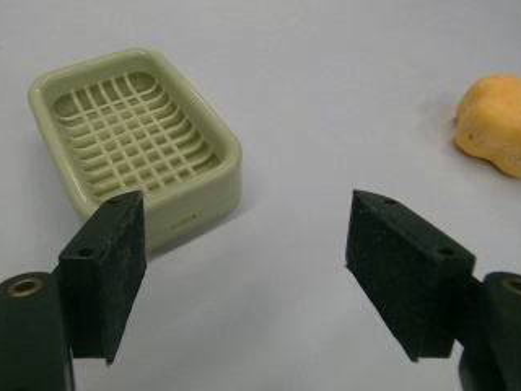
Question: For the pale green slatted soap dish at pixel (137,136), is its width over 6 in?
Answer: No.

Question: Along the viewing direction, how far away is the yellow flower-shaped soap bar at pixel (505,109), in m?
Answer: 0.192 m.

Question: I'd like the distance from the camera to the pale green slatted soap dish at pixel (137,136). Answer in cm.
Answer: 20.5 cm.

